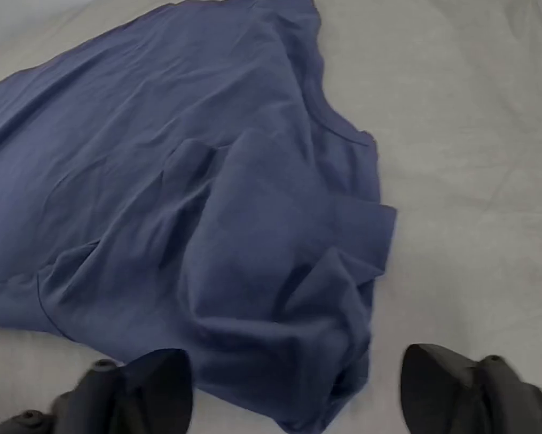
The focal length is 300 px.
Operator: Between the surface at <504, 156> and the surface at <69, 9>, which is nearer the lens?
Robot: The surface at <504, 156>
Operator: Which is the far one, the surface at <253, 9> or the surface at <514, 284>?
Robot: The surface at <253, 9>
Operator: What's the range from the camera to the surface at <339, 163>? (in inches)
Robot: 7.5 in
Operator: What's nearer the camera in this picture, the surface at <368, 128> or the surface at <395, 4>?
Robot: The surface at <368, 128>
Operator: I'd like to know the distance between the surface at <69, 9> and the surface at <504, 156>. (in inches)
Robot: 54.2 in
